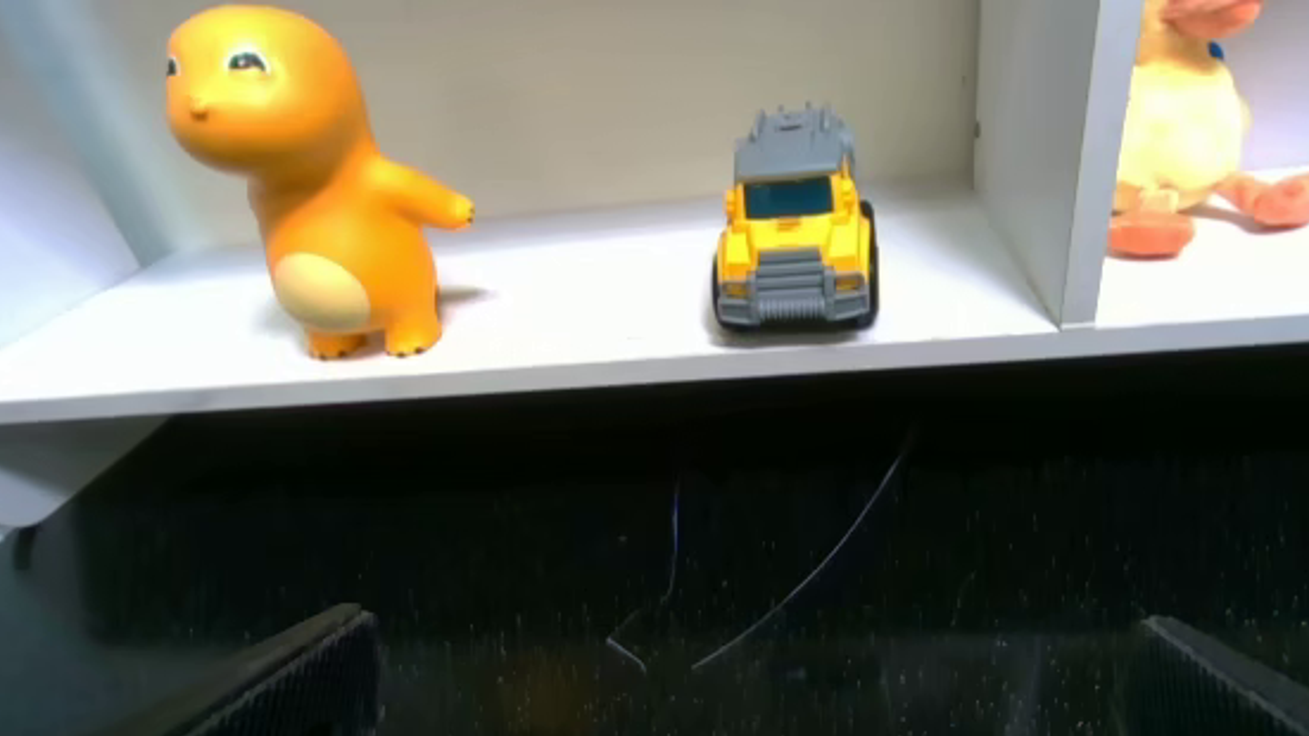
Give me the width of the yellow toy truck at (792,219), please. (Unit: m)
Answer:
0.054
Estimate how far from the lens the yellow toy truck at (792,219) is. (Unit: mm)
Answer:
285
